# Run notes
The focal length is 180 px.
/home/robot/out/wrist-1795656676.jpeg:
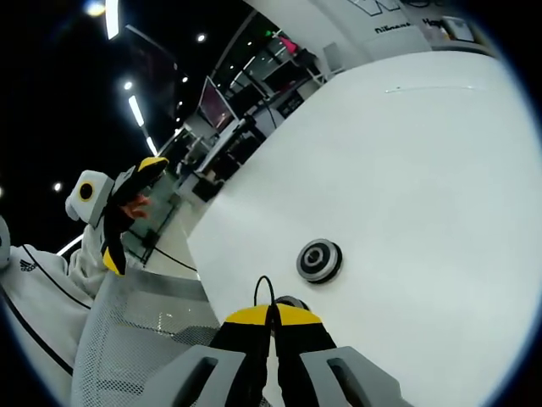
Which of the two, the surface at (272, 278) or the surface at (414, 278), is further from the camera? the surface at (272, 278)
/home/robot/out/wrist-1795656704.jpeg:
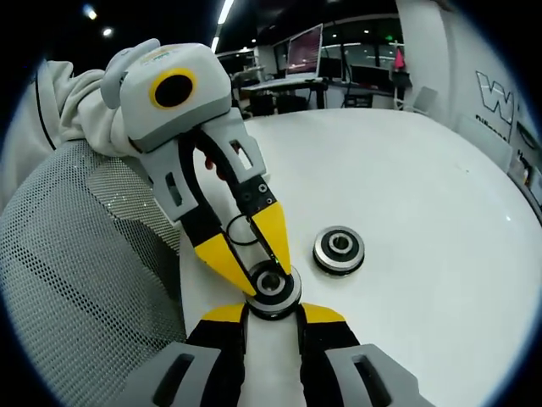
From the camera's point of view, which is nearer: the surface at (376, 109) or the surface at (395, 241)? the surface at (395, 241)
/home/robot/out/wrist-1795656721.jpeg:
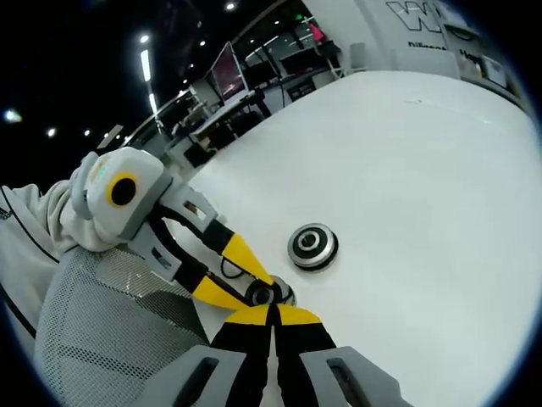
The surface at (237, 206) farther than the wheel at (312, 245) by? 12.9cm
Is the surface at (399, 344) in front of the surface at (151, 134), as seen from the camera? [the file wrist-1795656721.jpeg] yes
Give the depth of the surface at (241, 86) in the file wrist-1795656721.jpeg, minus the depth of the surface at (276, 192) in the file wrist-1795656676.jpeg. 20.8cm
